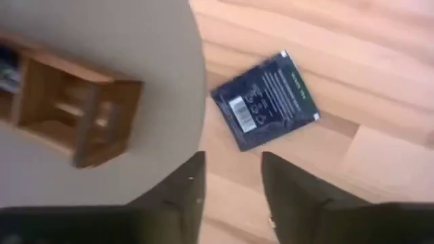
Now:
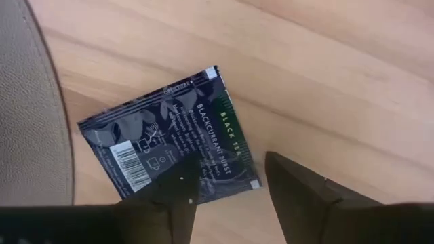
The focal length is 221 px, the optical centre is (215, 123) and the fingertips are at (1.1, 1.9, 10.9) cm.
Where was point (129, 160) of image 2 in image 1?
[241, 108]
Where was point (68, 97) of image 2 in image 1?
[207, 76]
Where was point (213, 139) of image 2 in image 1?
[288, 90]
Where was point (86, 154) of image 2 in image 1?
[213, 108]
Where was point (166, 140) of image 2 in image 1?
[262, 94]
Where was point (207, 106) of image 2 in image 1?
[284, 71]
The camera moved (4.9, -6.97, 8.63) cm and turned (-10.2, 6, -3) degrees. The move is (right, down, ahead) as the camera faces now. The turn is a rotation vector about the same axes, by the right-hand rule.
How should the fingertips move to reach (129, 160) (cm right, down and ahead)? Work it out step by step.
Same point in image 1: (241, 108)
Lens distortion: small
Without the rotation = (241, 108) rotated by (10.2, -6, 3) degrees = (220, 69)
Parallax in x = 220 - 129 = 91 px
Pixels from centre = 220 - 215 = 5 px
Depth = (focal length * move right - pixels from centre * move ahead) / parallax = (221 * 4.9 - 5 * 8.63) / 91 = (1082.9 - 43.15) / 91 = 1039.75 / 91 = 11.4 cm
Right of the camera = (x - centre x) * depth / focal length = (129 - 215) * 11.4 / 221 = -4.4 cm
Down from the camera = (y - centre y) * depth / focal length = (160 - 123) * 11.4 / 221 = 1.9 cm
From the fingertips = (right, down, depth) - fingertips = (-4.4, 1.9, 11.4) - (1.1, 1.9, 10.9) = (-5.5, 0.0, 0.5) cm
Would closing now pinch that exact spot? no
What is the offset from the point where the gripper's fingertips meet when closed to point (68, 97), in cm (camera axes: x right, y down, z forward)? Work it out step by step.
Same point in image 1: (207, 76)
Lens distortion: small
Without the rotation = (207, 76) rotated by (10.2, -6, 3) degrees = (186, 31)
Parallax in x = 186 - 68 = 118 px
Pixels from centre = 186 - 215 = -29 px
Depth = (focal length * move right - pixels from centre * move ahead) / parallax = (221 * 4.9 - (-29) * 8.63) / 118 = (1082.9 - (-250.27)) / 118 = 1333.17 / 118 = 11.3 cm
Right of the camera = (x - centre x) * depth / focal length = (68 - 215) * 11.3 / 221 = -7.5 cm
Down from the camera = (y - centre y) * depth / focal length = (97 - 123) * 11.3 / 221 = -1.3 cm
From the fingertips = (right, down, depth) - fingertips = (-7.5, -1.3, 11.3) - (1.1, 1.9, 10.9) = (-8.6, -3.2, 0.4) cm
Would closing now pinch that exact spot? no
